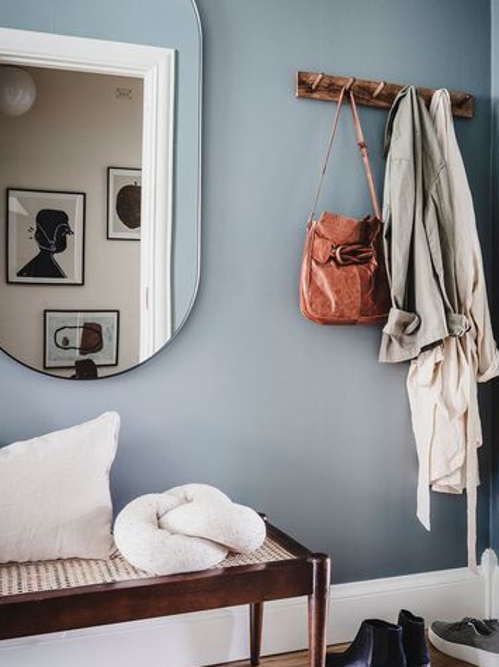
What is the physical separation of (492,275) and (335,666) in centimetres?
135

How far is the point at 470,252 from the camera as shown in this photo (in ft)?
7.45

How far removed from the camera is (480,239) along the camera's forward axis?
2.51 meters

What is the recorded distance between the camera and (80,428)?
1.95m

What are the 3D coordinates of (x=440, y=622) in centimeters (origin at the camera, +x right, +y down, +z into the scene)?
(60, 91, 232)

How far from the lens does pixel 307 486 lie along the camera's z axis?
7.48ft

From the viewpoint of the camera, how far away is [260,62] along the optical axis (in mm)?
2225

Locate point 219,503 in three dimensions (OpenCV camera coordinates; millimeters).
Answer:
(-71, 410, 1792)

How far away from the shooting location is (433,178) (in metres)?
2.27

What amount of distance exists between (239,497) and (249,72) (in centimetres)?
127

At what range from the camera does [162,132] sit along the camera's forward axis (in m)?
2.10

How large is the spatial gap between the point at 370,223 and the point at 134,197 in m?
0.72

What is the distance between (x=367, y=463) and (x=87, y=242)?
1103 mm

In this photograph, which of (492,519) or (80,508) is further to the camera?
(492,519)

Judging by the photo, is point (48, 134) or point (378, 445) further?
point (378, 445)

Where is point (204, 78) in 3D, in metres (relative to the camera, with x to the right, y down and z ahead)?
(-0.13, -0.75, 2.16)

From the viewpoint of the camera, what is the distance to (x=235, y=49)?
7.21 feet

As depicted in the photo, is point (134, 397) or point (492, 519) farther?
point (492, 519)

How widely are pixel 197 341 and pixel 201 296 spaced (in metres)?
0.13

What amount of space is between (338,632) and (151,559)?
2.86ft

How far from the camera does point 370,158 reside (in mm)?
2344
